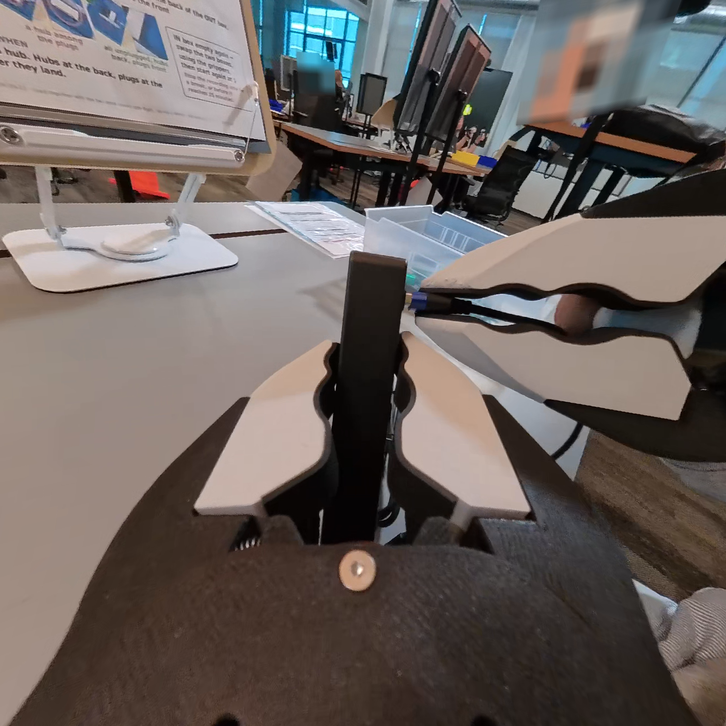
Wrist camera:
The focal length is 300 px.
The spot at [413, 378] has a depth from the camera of 4 inches.
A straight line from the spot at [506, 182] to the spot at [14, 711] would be 158 inches long.
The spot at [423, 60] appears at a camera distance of 35 inches.
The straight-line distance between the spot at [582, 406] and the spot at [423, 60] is 47 inches.
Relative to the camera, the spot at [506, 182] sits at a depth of 125 inches.
